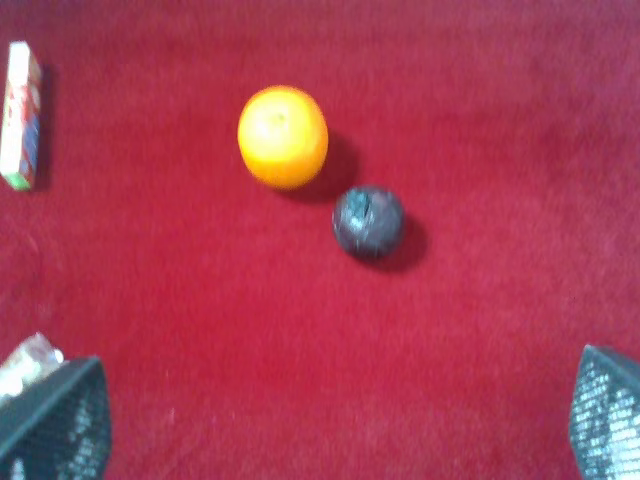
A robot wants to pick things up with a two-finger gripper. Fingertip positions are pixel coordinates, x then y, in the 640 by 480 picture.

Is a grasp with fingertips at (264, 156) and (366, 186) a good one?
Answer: No

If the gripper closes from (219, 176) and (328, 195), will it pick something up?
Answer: No

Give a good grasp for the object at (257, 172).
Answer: [[229, 148], [338, 135]]

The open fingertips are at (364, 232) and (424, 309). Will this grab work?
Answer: No

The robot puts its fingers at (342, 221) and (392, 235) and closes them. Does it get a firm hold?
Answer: No

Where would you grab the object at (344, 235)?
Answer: [[319, 220], [415, 236]]

